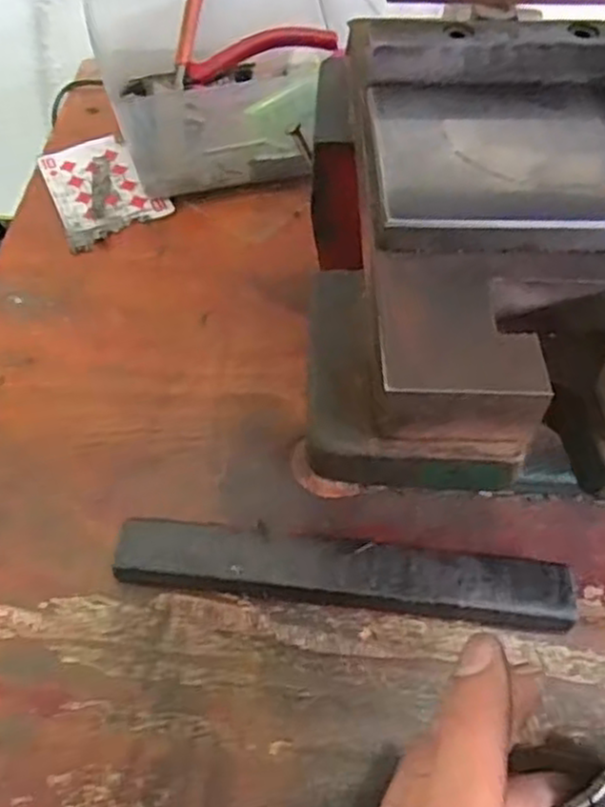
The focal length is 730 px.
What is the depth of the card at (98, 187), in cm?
40.9
